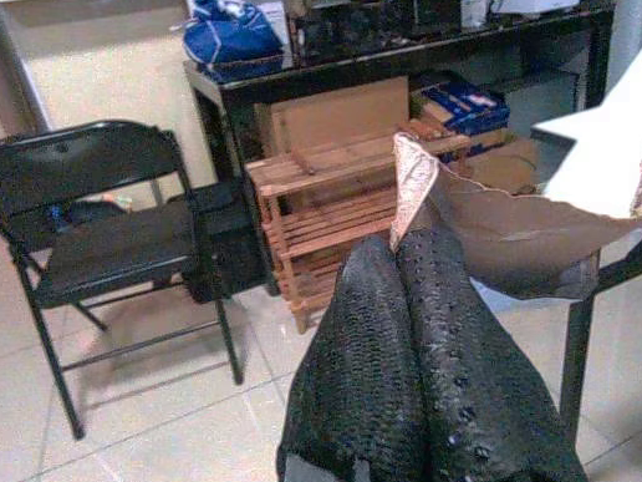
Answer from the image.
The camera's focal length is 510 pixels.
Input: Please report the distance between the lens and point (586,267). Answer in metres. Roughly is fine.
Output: Looks like 0.12 metres.
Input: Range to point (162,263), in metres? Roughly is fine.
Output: That's 1.15 metres.
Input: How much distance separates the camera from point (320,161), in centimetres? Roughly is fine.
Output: Estimated at 135 centimetres.
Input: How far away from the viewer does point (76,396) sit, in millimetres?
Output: About 1337 millimetres from the camera.
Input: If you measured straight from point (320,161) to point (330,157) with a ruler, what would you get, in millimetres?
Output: My estimate is 29 millimetres.
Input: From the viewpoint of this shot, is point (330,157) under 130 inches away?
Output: yes
